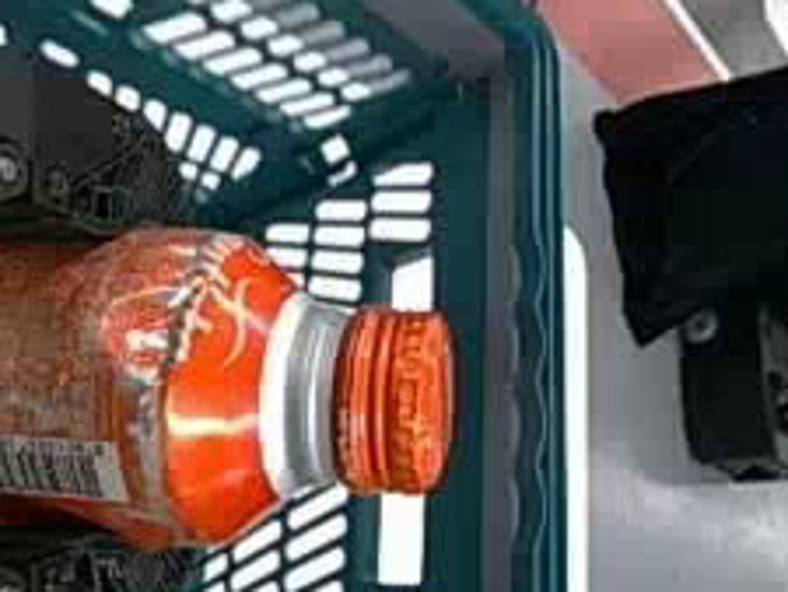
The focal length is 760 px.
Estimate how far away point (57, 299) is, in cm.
14.3
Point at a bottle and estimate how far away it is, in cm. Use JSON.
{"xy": [113, 383], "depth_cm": 13.5}
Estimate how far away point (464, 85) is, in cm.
32.3
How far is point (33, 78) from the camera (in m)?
0.128
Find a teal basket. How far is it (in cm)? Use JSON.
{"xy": [344, 85], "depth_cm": 33.1}
